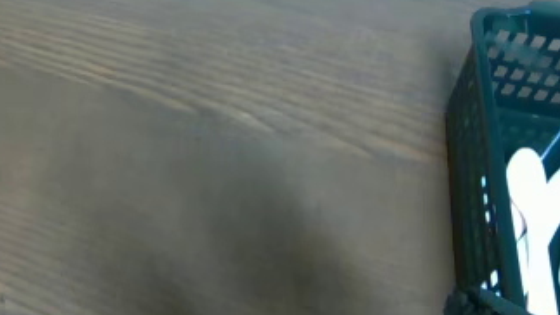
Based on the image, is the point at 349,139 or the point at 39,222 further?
the point at 349,139

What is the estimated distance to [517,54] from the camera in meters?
0.435

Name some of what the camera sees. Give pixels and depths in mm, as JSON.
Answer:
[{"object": "dark basket", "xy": [555, 51], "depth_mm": 431}]

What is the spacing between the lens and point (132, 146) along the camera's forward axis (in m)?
0.401

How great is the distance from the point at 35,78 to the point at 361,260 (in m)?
0.280

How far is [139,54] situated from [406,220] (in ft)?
0.795

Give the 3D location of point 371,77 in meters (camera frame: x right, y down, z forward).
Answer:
(0.073, -0.067, 0.480)

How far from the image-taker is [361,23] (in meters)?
0.517

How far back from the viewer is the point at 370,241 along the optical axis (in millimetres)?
392

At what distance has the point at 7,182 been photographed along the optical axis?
36.7 cm

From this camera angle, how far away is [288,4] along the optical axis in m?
0.518

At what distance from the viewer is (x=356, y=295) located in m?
0.369

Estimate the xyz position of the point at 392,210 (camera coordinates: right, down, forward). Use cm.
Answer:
(7.4, 3.5, 40.9)

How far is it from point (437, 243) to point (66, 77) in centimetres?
29.9

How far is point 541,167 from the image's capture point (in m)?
0.428

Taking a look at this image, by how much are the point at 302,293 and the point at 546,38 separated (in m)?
0.246

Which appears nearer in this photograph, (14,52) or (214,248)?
(214,248)

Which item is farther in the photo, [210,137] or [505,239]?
[210,137]
